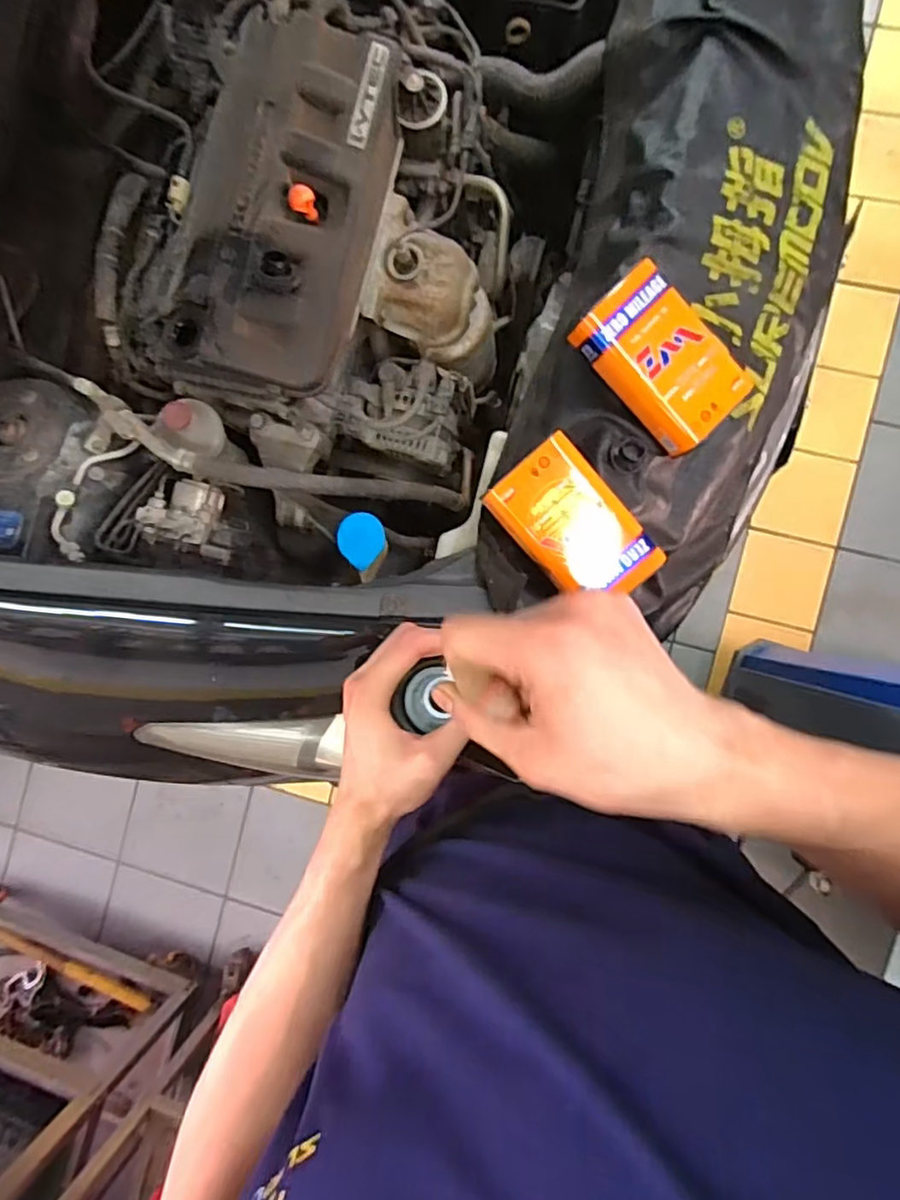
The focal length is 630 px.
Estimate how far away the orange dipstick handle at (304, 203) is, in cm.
76.5
